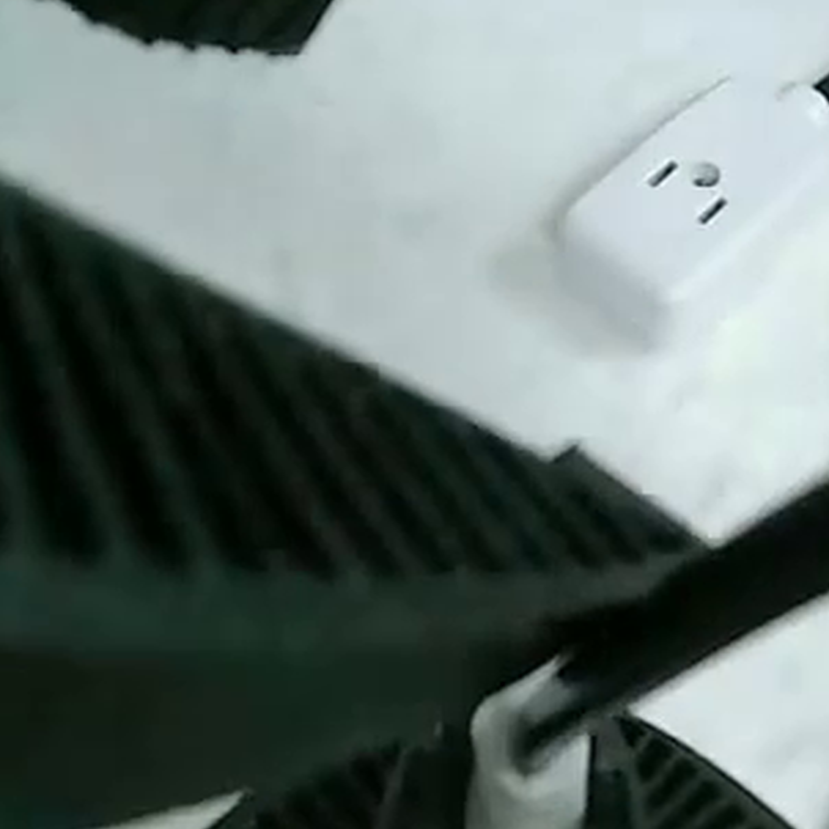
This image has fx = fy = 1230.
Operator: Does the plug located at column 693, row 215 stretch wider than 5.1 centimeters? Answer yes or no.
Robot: no
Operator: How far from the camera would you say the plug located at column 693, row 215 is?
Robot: approx. 223 millimeters
